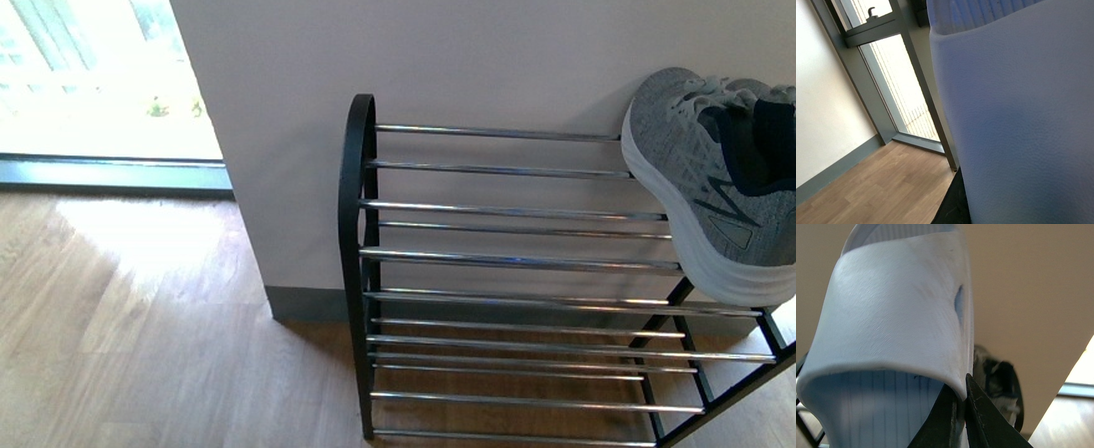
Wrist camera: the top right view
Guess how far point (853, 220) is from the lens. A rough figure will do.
around 1001 mm
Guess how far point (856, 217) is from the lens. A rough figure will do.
around 1013 mm
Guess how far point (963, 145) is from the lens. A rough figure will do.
around 72 mm
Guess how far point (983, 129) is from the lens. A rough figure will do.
around 66 mm
